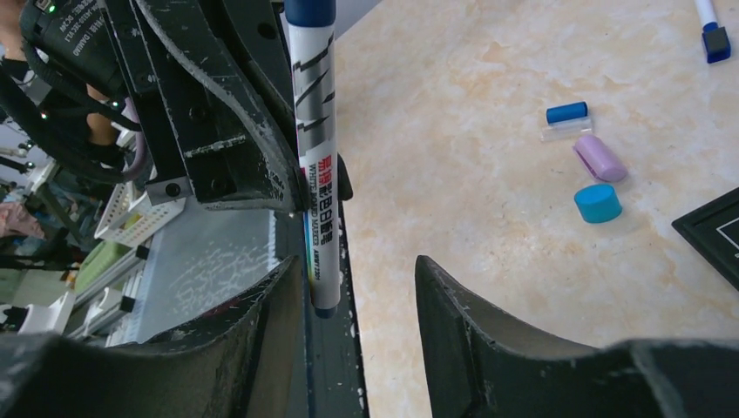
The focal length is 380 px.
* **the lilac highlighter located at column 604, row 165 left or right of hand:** right
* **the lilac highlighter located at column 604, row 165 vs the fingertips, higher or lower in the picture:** higher
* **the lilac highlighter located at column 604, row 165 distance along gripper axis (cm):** 12
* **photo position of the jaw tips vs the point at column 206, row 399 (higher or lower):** higher
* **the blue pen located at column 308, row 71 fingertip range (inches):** 3
